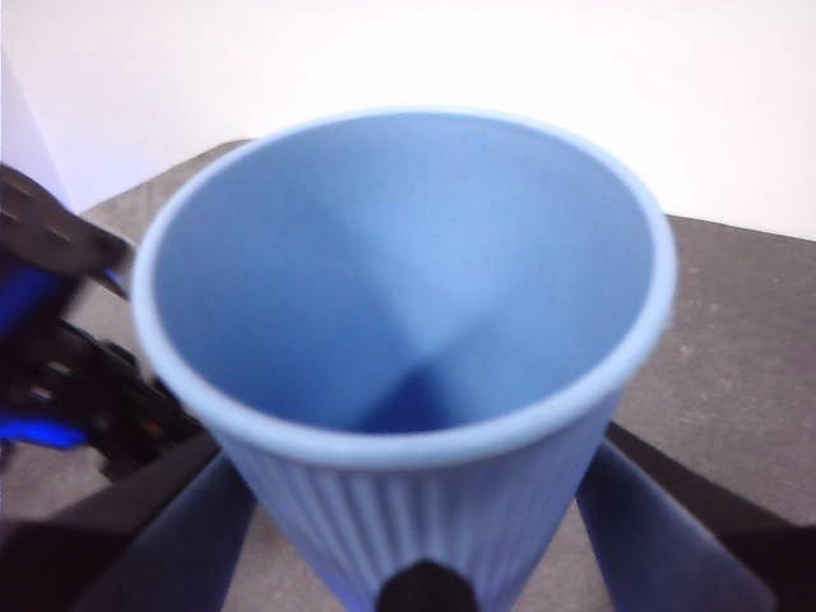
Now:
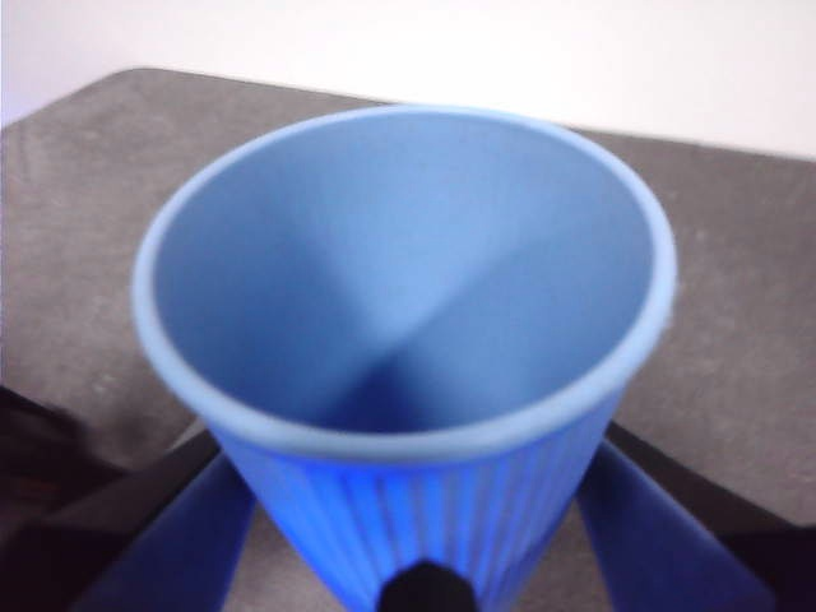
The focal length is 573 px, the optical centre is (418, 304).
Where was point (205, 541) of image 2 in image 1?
on the gripper
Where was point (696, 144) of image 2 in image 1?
[722, 226]
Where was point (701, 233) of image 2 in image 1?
[714, 306]
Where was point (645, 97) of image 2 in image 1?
[675, 183]
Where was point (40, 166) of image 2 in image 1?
hidden
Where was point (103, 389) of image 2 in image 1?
hidden
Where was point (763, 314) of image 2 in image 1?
[758, 378]
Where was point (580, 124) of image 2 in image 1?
hidden
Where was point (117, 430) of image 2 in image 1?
hidden
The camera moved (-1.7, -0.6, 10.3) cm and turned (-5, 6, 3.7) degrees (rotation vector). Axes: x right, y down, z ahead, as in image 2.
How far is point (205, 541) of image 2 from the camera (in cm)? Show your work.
Match in image 1: it moves with the camera, so can't triangulate
Depth ≈ 9.7 cm
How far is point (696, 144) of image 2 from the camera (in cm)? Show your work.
Match in image 1: (722, 226)
Lens distortion: small
Corrected for the turn = (722, 226) rotated by (5, -6, -3.7) degrees = (646, 162)
Disparity in x = 646 - 696 = -50 px
Pixels from centre = 646 - 418 = 228 px
Depth = (focal length × move right - pixels from centre × move ahead) / disparity = (573 × (-1.7) - 228 × 10.3) / (-50) = (-974.1 - 2348.4) / (-50) = -3322.5 / (-50) = 66.5 cm
